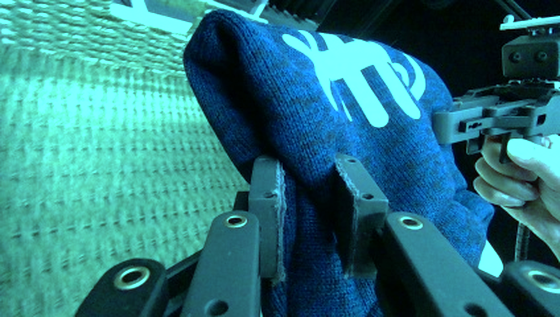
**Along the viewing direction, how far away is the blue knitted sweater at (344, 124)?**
about 12.0 centimeters

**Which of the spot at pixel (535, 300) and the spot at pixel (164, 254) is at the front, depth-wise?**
the spot at pixel (535, 300)

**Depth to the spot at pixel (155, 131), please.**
about 31.7 centimeters

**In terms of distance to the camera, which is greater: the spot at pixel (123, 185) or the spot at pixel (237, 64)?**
the spot at pixel (123, 185)

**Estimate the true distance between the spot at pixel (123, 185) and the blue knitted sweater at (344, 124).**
about 22.9 centimeters

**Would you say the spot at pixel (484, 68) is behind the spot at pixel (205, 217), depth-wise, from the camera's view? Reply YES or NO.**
YES

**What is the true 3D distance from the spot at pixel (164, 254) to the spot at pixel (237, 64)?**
about 21.4 centimeters

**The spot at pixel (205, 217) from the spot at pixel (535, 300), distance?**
about 27.5 centimeters

